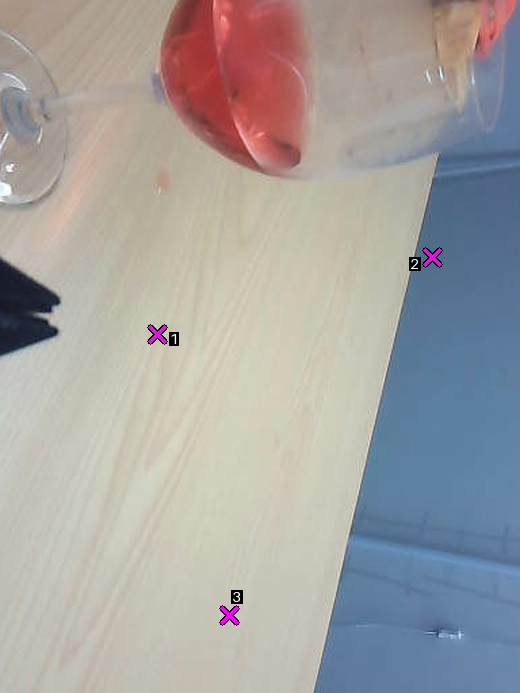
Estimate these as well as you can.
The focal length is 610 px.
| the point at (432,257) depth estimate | 2.546 m |
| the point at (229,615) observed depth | 0.460 m |
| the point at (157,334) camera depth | 0.376 m |
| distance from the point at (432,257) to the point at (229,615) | 2.284 m |
